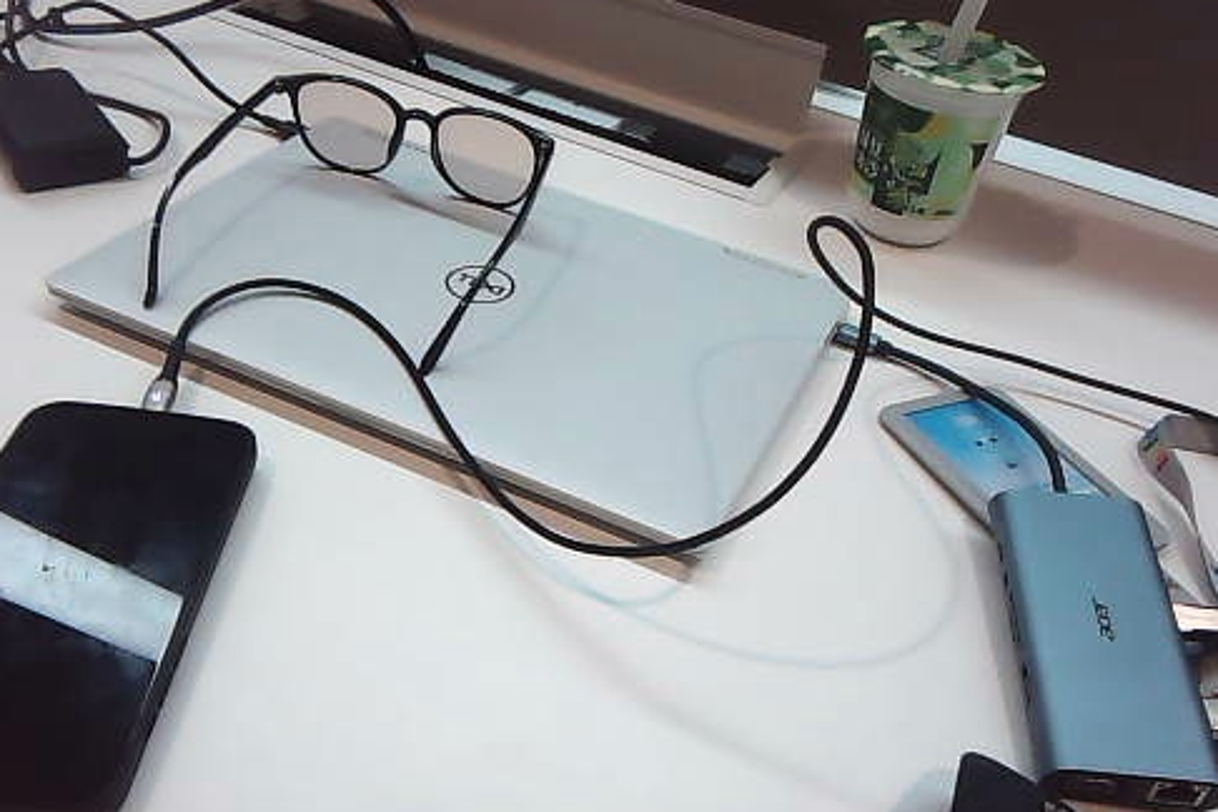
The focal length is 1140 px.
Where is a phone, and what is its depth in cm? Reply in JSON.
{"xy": [3, 700], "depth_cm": 31.8}
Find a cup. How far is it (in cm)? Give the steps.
Position in the image: (933, 124)
Edge pixels: (935, 242), (954, 62)
Size in pixels = sqrt((954 - 935)^2 + (242 - 62)^2) = 181 px
Real size ≈ 9.3 cm
Distance = focal length * real size / size in pixels = 1140 * 9.3 / 181 = 58.6 cm
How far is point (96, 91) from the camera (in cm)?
63.7
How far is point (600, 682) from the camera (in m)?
0.36
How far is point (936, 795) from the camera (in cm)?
34.8
